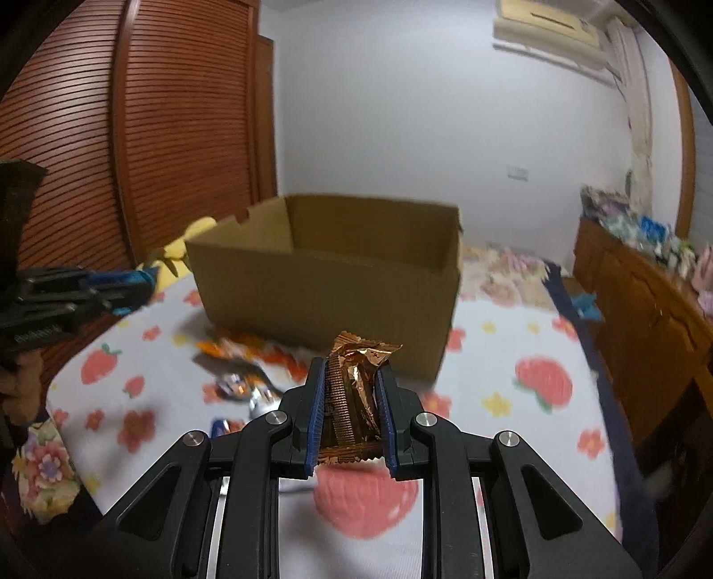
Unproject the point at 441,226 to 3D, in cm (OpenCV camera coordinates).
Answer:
(14.1, -10.4, 39.3)

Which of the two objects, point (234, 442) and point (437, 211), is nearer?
point (234, 442)

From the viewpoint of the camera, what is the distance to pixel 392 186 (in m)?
1.97

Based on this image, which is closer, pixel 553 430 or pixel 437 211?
pixel 553 430

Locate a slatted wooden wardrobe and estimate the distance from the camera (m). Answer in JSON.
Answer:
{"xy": [133, 156], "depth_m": 0.598}

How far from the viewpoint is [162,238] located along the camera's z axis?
0.81 metres

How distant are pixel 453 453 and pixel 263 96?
7.903 feet

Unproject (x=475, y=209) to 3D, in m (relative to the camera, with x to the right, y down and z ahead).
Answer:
(0.943, -0.636, 1.830)

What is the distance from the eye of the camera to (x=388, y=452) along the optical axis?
0.222 feet

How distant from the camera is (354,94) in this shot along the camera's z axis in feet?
5.49

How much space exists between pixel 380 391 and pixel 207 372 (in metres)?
0.25

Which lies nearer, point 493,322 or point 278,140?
point 493,322

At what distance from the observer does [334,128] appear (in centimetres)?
187.1

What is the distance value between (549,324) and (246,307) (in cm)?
40.5

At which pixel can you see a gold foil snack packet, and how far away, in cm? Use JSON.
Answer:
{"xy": [356, 392], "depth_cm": 10.1}

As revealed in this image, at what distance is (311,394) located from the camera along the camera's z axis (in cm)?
8.6

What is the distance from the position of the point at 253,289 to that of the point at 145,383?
0.18 meters

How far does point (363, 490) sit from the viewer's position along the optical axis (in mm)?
166

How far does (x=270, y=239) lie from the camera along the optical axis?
1.448 feet
